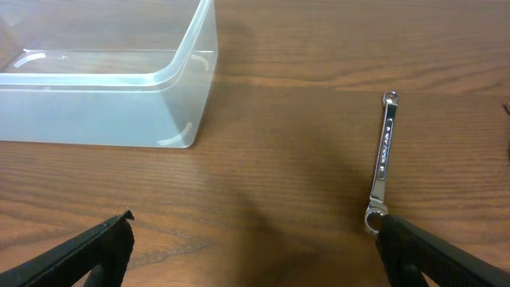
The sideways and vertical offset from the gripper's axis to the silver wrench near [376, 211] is 10 centimetres right and 7 centimetres down.
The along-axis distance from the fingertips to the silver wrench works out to 10 centimetres.
